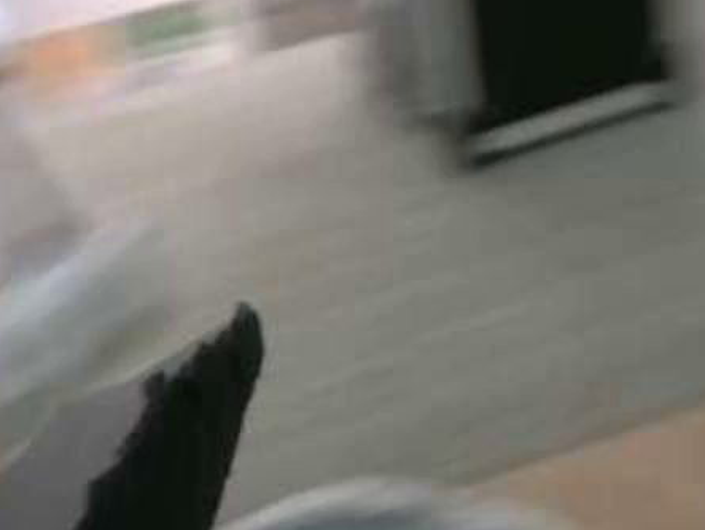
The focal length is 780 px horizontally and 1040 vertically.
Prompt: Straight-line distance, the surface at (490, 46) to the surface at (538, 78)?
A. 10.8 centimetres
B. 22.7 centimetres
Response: A

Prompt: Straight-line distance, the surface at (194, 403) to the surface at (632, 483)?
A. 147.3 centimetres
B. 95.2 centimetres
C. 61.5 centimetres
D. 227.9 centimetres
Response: C

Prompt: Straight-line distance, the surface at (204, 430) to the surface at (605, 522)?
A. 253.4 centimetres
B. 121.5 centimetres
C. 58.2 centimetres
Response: C

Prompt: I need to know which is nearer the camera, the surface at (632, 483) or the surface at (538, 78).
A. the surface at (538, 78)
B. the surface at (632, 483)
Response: B

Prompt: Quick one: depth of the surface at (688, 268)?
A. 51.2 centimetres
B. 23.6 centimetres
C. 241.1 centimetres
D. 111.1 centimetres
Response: D

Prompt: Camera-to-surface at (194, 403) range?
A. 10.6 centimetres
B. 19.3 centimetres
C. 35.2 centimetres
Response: A

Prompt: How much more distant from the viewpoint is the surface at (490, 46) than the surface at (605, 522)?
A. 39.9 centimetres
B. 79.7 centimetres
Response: B

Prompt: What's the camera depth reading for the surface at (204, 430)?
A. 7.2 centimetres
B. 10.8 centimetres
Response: B

